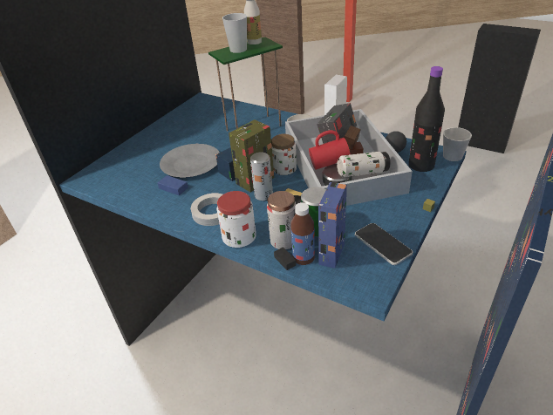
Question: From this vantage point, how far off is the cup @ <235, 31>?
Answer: About 1.4m from the camera.

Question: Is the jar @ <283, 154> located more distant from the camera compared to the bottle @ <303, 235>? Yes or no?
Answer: yes

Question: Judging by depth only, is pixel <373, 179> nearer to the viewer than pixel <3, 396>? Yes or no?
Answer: yes

